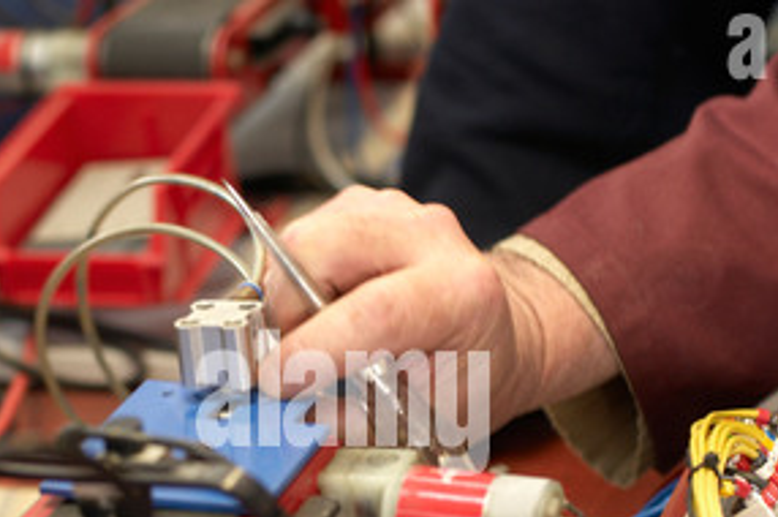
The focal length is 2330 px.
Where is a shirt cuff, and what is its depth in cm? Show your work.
Location: (602, 404)
Edge pixels: (529, 238), (629, 485)
Size in pixels = sqrt((629 - 529)^2 + (485 - 238)^2) = 266 px
Actual size ≈ 12.5 cm
Distance from the camera = focal length * actual size / size in pixels = 2330 * 12.5 / 266 = 109.5 cm
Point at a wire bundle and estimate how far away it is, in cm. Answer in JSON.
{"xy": [716, 485], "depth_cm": 83.7}
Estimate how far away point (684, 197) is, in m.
1.043
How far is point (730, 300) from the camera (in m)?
1.045
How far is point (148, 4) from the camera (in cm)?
159.5
